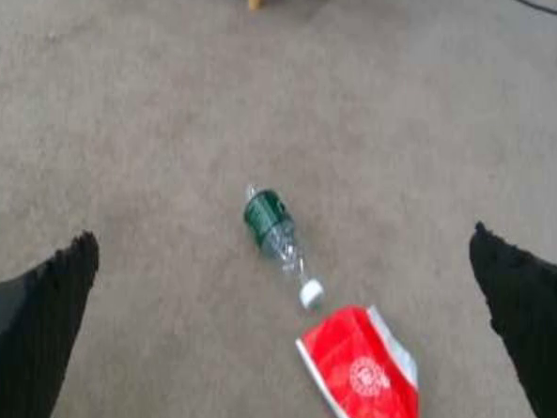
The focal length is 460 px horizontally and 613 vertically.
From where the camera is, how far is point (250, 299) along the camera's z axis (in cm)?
64.7

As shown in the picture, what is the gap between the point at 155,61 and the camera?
1001mm

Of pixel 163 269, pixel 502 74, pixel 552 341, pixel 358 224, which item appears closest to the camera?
pixel 552 341

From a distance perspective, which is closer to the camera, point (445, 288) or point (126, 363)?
point (126, 363)

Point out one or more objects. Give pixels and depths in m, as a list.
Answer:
- red packet (363,385): 0.553 m
- small bottle (272,226): 0.660 m

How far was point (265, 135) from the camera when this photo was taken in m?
0.885

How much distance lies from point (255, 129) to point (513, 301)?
0.803 m

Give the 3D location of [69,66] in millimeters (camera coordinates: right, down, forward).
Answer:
(-440, -225, 951)

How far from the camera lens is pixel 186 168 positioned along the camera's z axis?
801 mm

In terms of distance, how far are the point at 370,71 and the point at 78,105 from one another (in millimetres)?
634

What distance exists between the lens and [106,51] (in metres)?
0.998

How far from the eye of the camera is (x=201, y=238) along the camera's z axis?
0.707m

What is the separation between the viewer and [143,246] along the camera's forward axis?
0.682m

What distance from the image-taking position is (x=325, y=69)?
1062 mm

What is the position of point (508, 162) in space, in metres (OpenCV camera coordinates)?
(0.447, -0.066, 0.928)

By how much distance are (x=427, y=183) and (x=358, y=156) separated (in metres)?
0.130

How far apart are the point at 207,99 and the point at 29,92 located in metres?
0.345

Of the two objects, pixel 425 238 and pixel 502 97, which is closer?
pixel 425 238
